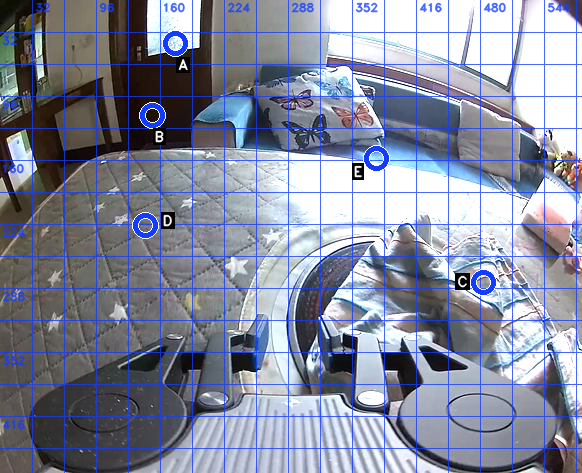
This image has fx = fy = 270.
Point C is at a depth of 23 centimetres.
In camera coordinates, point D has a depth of 31 centimetres.
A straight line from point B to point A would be 67 centimetres long.
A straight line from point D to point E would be 125 centimetres long.
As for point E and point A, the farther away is point A.
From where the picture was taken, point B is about 180 centimetres away.
